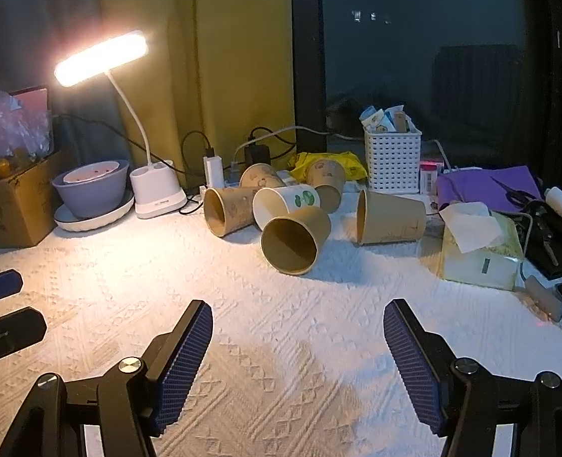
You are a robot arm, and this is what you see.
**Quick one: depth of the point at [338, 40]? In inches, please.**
22.1 in

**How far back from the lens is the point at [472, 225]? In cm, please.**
29.6 cm

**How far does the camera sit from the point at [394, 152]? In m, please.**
0.514 m

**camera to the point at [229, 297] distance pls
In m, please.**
0.329 m

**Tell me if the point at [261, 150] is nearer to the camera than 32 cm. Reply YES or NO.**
NO

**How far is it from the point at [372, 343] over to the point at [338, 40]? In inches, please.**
23.1 in

